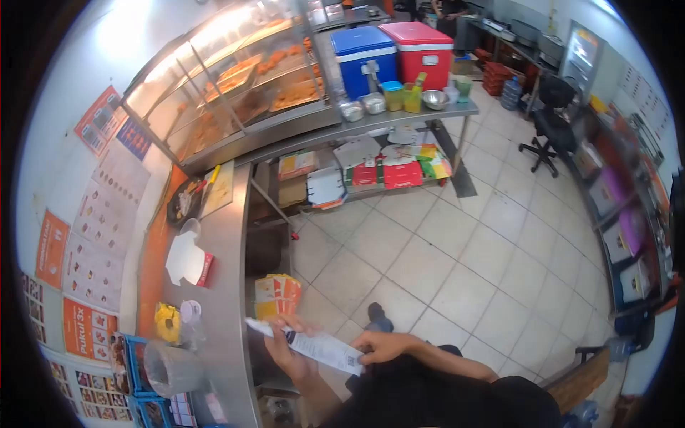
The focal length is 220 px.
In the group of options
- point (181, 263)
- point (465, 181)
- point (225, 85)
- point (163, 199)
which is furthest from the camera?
point (465, 181)

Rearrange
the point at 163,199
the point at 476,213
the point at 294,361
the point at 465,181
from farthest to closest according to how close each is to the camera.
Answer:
the point at 465,181, the point at 476,213, the point at 163,199, the point at 294,361

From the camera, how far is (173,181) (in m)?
1.118

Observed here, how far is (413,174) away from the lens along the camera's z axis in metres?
1.712

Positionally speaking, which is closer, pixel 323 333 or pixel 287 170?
pixel 323 333

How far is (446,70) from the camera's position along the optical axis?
1006 mm

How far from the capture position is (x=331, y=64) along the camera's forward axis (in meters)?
1.242

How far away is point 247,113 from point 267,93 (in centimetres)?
17.9

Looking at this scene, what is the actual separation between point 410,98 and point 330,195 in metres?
0.980

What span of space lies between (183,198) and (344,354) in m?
1.317

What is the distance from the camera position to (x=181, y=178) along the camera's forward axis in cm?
112.5

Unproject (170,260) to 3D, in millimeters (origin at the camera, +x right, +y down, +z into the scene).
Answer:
(-910, 190, 795)

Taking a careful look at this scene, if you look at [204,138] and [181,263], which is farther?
[204,138]

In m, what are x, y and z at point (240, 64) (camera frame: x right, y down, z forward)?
(-0.730, -1.016, 0.995)

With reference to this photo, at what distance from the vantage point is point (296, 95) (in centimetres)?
102.3

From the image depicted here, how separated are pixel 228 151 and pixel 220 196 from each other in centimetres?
29.2

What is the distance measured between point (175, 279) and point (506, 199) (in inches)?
98.42

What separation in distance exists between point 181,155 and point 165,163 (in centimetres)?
22.8

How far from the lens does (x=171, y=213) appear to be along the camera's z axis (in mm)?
1056

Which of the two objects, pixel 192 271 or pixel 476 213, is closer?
pixel 192 271

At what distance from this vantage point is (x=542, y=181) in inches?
65.06

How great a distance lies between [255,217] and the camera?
1892 mm

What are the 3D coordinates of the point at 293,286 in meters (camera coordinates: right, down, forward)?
(-0.438, 0.460, 1.505)
